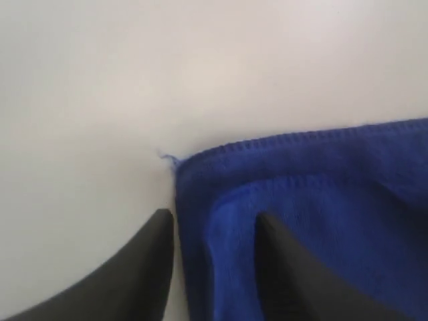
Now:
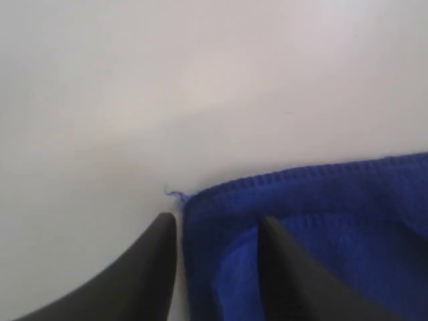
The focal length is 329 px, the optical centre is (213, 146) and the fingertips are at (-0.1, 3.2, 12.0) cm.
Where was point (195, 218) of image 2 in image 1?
[187, 179]
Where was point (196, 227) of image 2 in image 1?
[187, 187]
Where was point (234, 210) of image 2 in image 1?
[223, 171]
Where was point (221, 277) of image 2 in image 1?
[210, 229]
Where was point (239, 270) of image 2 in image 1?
[228, 224]
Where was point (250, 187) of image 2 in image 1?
[238, 151]
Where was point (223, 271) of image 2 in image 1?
[212, 224]
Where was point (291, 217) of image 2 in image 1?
[276, 178]
